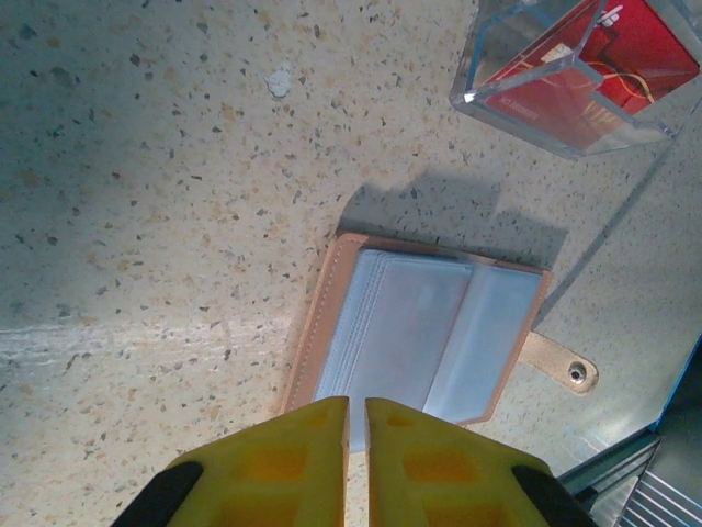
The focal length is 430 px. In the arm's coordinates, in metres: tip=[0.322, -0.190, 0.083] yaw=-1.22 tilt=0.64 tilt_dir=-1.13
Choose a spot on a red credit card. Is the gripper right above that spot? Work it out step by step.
Red credit card: pixel (632, 48)
Going straight down, the gripper lands at: (233, 292)
Offset right in the image ~ 0.147 m
Offset up in the image ~ 0.077 m
Image right, in the arm's axes = (cos(yaw), sin(yaw)) = (cos(-1.22), sin(-1.22)) = (0.344, -0.939)
Image up, in the arm's axes = (-sin(yaw), cos(yaw)) = (0.939, 0.344)
Move = offset right * image right + offset up * image up = 0.147 * (0.344, -0.939) + 0.077 * (0.939, 0.344) = (0.123, -0.112) m
Target = tip + move = (0.322, -0.190) + (0.123, -0.112) = (0.445, -0.302) m
Length of the move = sqrt(0.123**2 + (-0.112)**2) = 0.166 m
Lined up (within 0.02 m)? 0.166 >= 0.02, so no
